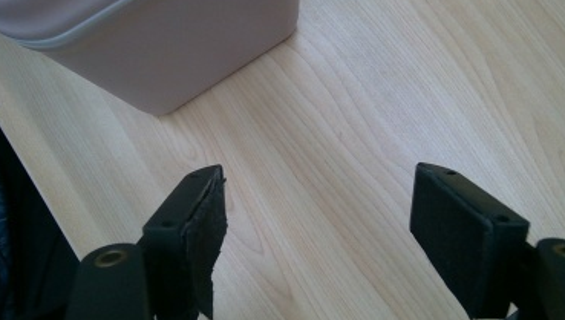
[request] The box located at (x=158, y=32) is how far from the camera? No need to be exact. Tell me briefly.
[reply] The box located at (x=158, y=32) is at a depth of 7 inches.
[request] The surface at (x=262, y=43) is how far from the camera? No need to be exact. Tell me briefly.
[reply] The surface at (x=262, y=43) is at a depth of 10 inches.
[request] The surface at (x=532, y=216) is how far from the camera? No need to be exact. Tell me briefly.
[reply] The surface at (x=532, y=216) is at a depth of 10 inches.
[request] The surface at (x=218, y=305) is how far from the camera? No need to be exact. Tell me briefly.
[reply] The surface at (x=218, y=305) is at a depth of 10 inches.
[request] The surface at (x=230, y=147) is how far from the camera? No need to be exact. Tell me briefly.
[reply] The surface at (x=230, y=147) is at a depth of 10 inches.
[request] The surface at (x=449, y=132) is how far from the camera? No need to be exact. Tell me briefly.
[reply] The surface at (x=449, y=132) is at a depth of 10 inches.
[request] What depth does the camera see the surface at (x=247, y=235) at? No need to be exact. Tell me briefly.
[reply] Looking through the camera, the surface at (x=247, y=235) is about 10 inches away.
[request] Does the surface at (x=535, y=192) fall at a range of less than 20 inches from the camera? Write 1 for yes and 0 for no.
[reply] 1
